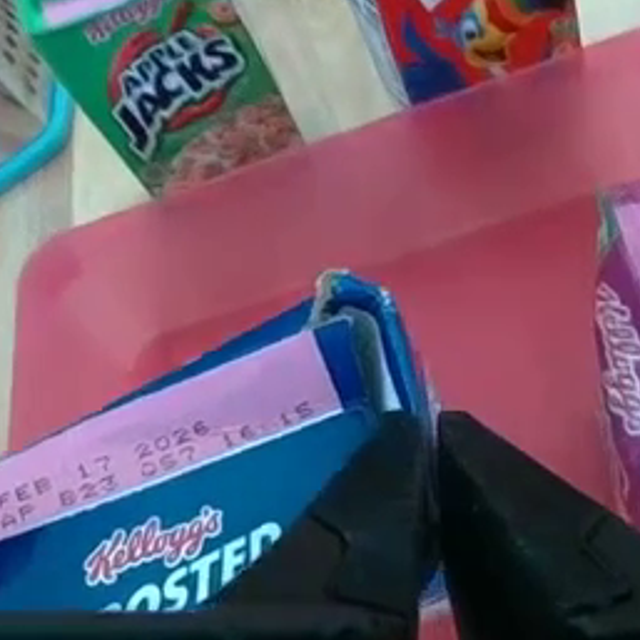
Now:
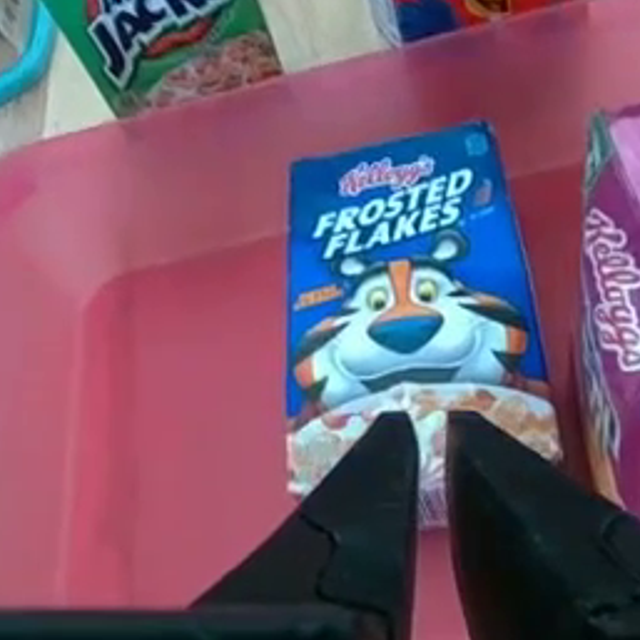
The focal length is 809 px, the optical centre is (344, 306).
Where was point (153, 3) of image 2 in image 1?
[170, 82]
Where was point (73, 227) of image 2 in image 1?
[115, 299]
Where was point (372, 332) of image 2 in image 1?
hidden
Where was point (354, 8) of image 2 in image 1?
[357, 57]
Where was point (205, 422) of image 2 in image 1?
hidden
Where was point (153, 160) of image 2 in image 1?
[185, 232]
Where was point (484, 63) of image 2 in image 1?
[488, 117]
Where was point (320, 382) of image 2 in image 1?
hidden
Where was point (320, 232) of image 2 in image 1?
hidden
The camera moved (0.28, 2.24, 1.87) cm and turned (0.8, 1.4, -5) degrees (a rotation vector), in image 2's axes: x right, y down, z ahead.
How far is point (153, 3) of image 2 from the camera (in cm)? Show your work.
Match in image 1: (170, 82)
Lens distortion: small
Corrected for the turn = (170, 82) rotated by (-0.8, -1.4, 5) degrees = (170, 78)
Shift in y = 78 - 3 = 75 px
Pixels from centre = 78 - 306 = -228 px
Depth = (focal length × move down - pixels from centre × move ahead) / shift = (809 × 2.24 - (-228) × 1.87) / 75 = (1812.16 - (-426.36)) / 75 = 2238.52 / 75 = 29.8 cm
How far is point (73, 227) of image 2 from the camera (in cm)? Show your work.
Match in image 1: (115, 299)
Lens distortion: small
Corrected for the turn = (115, 299) rotated by (-0.8, -1.4, 5) degrees = (95, 289)
Shift in y = 289 - 227 = 62 px
Pixels from centre = 289 - 306 = -17 px
Depth = (focal length × move down - pixels from centre × move ahead) / shift = (809 × 2.24 - (-17) × 1.87) / 62 = (1812.16 - (-31.79)) / 62 = 1843.95 / 62 = 29.7 cm
